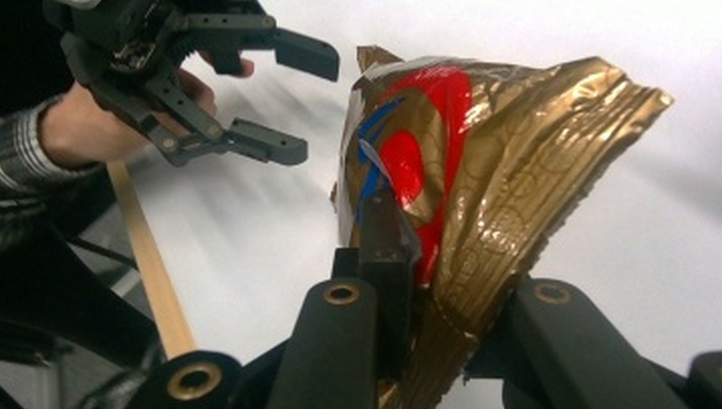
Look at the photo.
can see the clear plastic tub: 0.
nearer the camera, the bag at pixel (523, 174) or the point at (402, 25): The bag at pixel (523, 174).
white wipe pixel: No white wipe visible.
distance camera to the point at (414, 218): 0.085 m.
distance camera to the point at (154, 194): 0.341 m.
